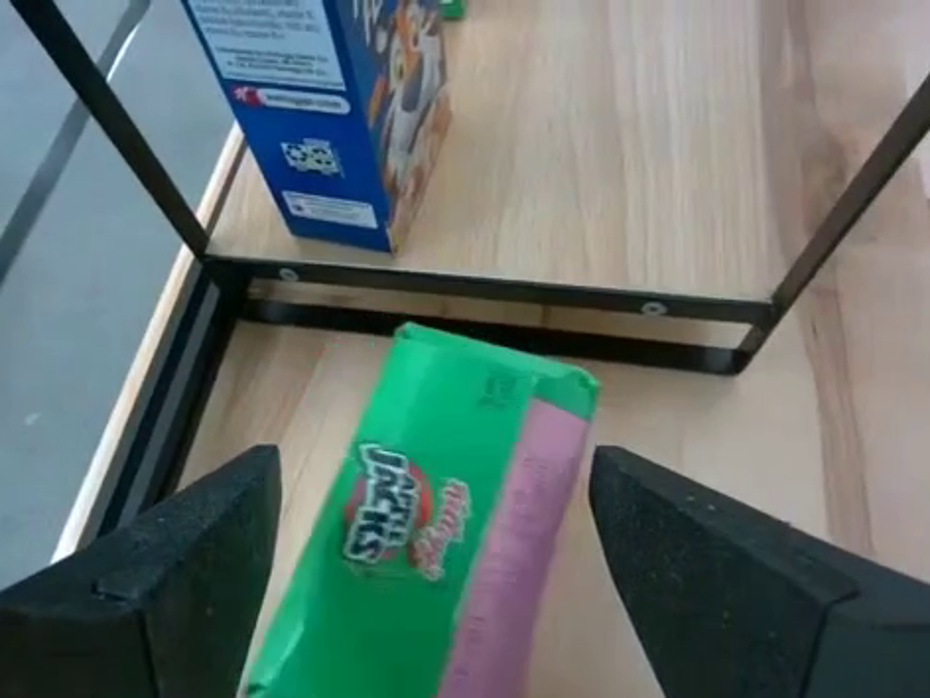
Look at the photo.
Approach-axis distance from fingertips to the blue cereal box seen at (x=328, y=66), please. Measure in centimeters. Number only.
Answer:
7.6
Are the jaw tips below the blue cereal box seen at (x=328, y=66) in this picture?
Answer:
yes
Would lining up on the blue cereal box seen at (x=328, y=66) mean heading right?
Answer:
no
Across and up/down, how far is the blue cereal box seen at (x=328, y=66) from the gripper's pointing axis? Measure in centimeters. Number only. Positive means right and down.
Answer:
[-2.3, -7.0]
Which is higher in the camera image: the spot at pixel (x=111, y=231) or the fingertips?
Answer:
the spot at pixel (x=111, y=231)
